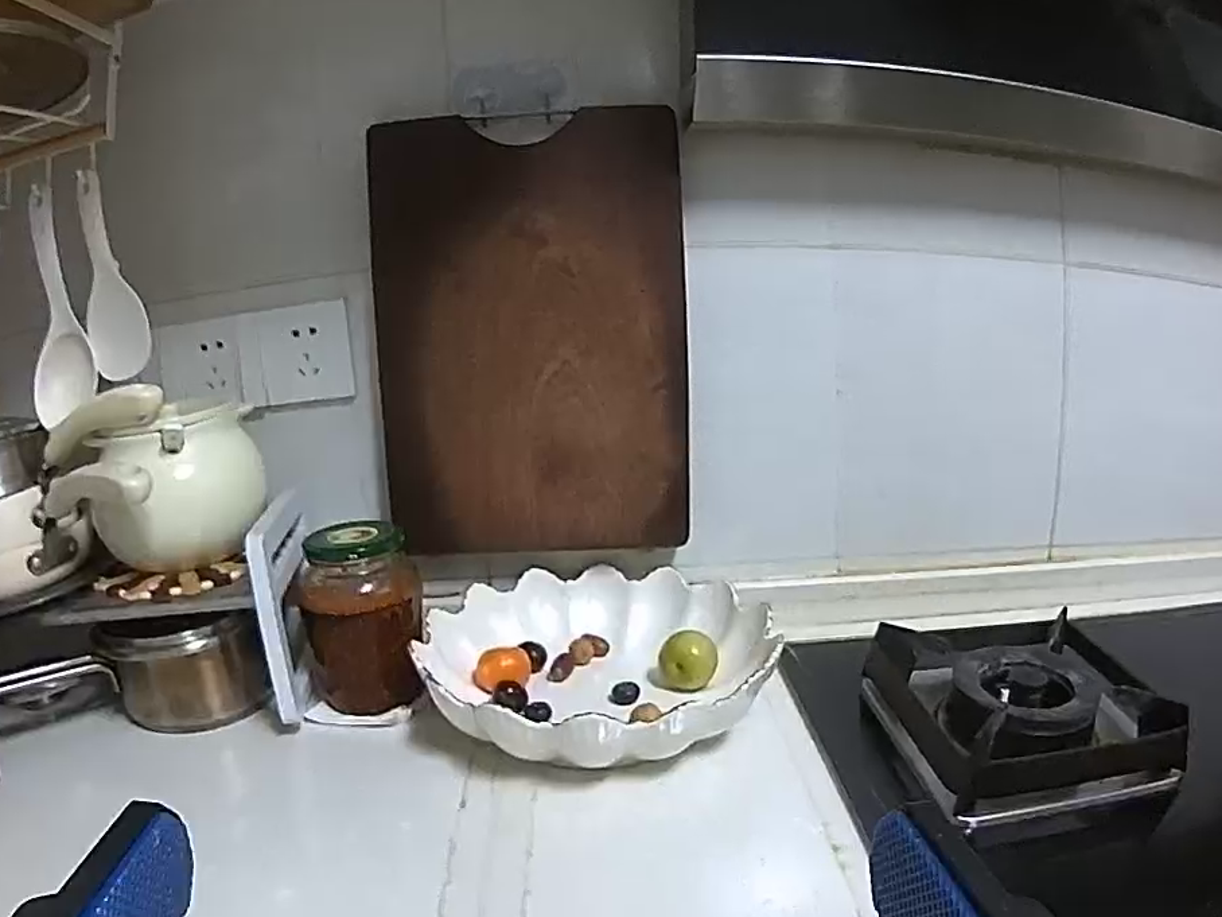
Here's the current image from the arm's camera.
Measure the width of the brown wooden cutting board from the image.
26.7 centimeters

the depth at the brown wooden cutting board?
66.8 centimeters

